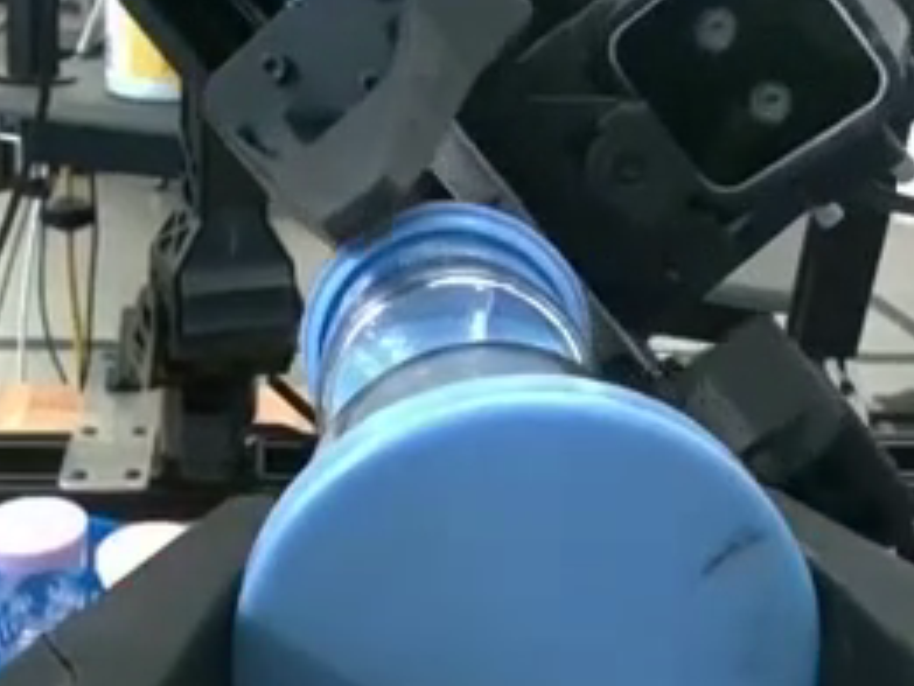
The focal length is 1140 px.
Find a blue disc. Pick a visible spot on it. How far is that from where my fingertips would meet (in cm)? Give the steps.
Where the fingertips would meet: pixel (507, 537), depth ≈ 11.0 cm
Blue disc: pixel (527, 614), depth ≈ 8.3 cm
Ahead = object depth − fingertip depth = 8.3 − 11.0 = -2.7 cm
Right of the fingertips ≈ -0.1 cm
Down from the fingertips ≈ 0.1 cm
Straight-line distance = √(ahead² + right² + down²) = √((-2.7)² + (-0.1)² + 0.1²) = 2.7 cm
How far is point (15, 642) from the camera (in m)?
0.470
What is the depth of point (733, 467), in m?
0.082
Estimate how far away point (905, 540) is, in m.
0.231
